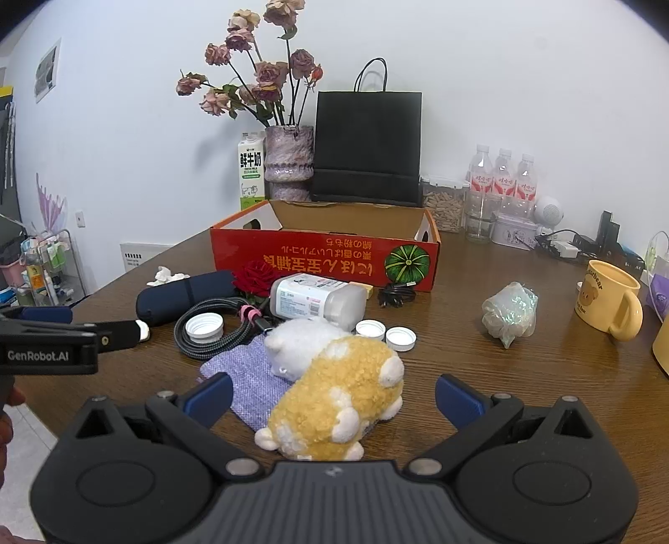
Q: From this vantage point, how far off is the spot at (x=281, y=136)? No need to be exact. Tell me briefly.
A: It's about 68 cm away.
Q: Between the spot at (x=498, y=434) and the spot at (x=408, y=510), which is nearer the lens? Tell me briefly.
A: I'd say the spot at (x=408, y=510).
Q: i need the depth for the spot at (x=475, y=82)
No need to be exact. Tell me briefly.
A: 58 cm or so.
